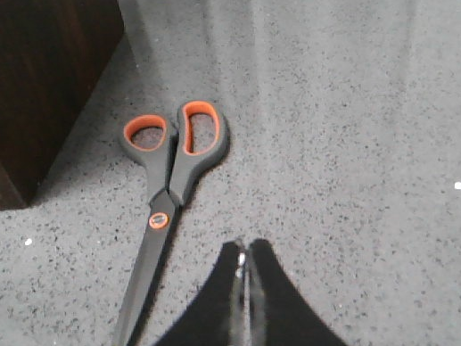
> How far laterally do the gripper fingers have to travel to be aligned with the dark wooden box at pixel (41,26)? (Unit: cm) Positive means right.
-13.5
> camera view, up or down, to get the fingers pointed at the dark wooden box
up
> What's the approach distance from the fingertips to the dark wooden box? (Unit: cm)
21.1
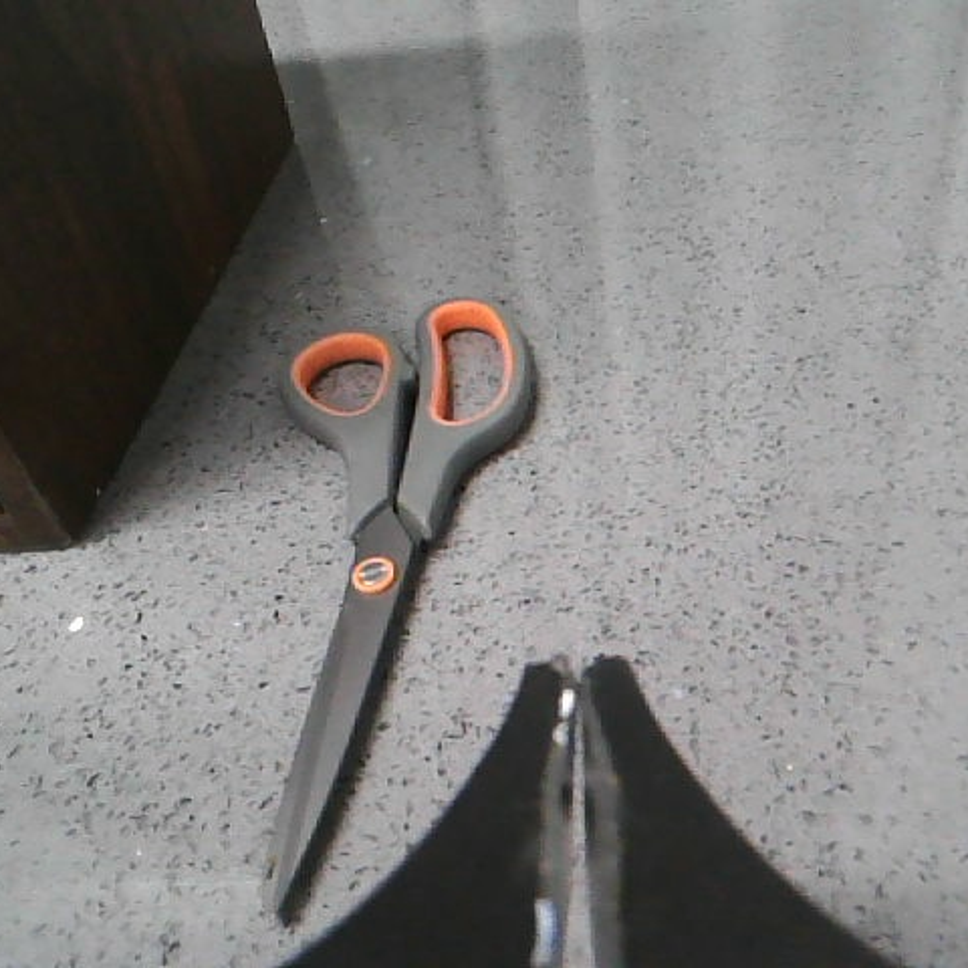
> How far laterally do the gripper fingers have to travel to be aligned with the dark wooden box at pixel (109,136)? (Unit: cm) Positive means right.
-13.6
> camera view, up or down, to get the fingers pointed at the dark wooden box
up
> What's the approach distance from the fingertips to the dark wooden box? (Unit: cm)
21.4
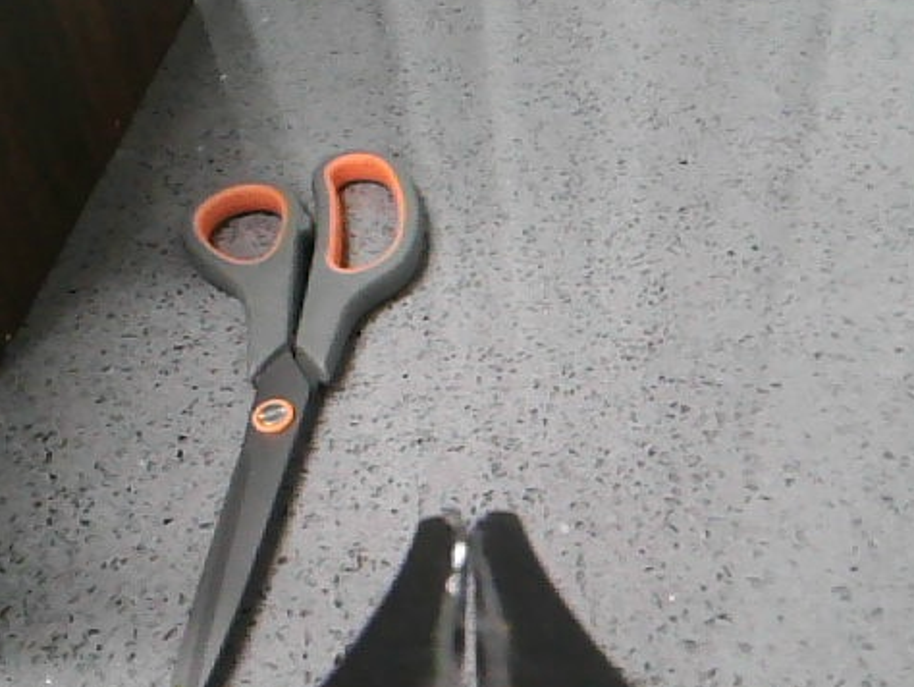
> How far laterally do the gripper fingers have to travel to be aligned with the dark wooden box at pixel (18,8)? (Unit: cm) Use signs: + is right.
-13.6
> camera view, up or down, to get the fingers pointed at the dark wooden box
up
> What's the approach distance from the fingertips to the dark wooden box? (Unit: cm)
21.2
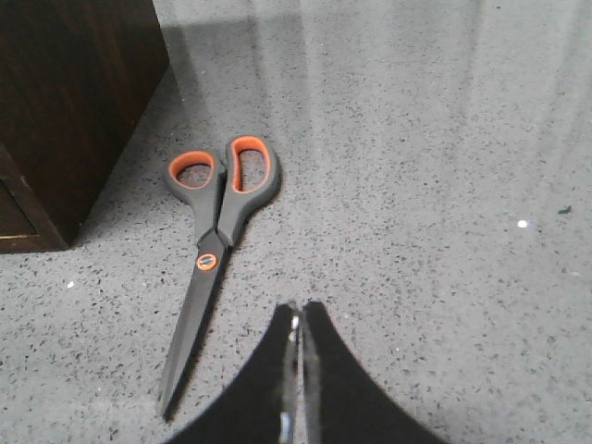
> How far laterally do the gripper fingers have to travel to be aligned with the dark wooden box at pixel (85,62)? (Unit: cm) Positive means right.
-13.6
> camera view, up or down, to get the fingers pointed at the dark wooden box
up
> What's the approach distance from the fingertips to the dark wooden box? (Unit: cm)
21.3
